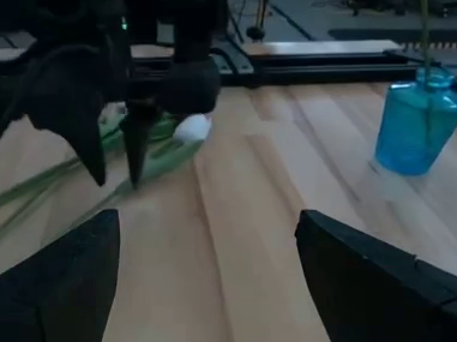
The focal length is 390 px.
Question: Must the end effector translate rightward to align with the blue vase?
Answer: yes

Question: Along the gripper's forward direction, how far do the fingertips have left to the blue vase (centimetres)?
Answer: It's 26.0 cm.

